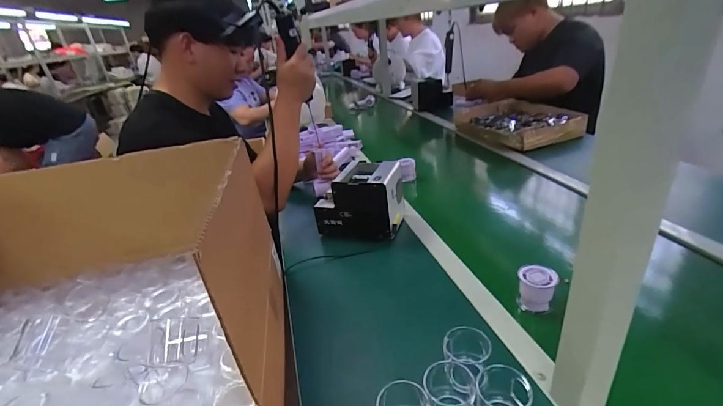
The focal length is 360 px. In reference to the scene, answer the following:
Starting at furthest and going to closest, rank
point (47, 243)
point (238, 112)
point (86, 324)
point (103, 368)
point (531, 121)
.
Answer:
1. point (238, 112)
2. point (531, 121)
3. point (47, 243)
4. point (86, 324)
5. point (103, 368)

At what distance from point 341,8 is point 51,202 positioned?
0.939m

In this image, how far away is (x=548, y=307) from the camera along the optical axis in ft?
1.877

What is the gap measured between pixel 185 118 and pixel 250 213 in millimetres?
351

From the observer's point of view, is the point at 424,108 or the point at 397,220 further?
the point at 424,108

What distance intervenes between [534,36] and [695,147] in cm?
107.0

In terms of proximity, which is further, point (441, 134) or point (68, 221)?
point (441, 134)

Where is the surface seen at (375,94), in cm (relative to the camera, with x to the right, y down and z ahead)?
(10.9, -82.0, 270.1)

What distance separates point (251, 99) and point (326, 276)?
2.033m

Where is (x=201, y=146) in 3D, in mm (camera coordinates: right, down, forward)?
(-266, -94, 595)

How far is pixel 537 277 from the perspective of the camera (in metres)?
0.567

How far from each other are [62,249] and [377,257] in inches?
23.23

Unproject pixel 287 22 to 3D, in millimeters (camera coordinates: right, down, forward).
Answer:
(-154, -378, 748)

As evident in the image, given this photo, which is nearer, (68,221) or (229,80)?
(68,221)

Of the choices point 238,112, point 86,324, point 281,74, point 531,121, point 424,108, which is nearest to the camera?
point 86,324

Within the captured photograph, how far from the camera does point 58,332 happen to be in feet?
1.748

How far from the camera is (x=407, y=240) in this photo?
2.654 feet

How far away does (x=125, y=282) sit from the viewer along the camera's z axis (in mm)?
637

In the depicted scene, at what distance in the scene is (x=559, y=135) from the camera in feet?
3.760

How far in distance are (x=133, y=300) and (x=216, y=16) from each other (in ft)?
1.929

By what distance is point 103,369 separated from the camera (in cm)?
47.7

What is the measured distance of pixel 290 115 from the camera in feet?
3.548

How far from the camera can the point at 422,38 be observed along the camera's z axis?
2.506 metres
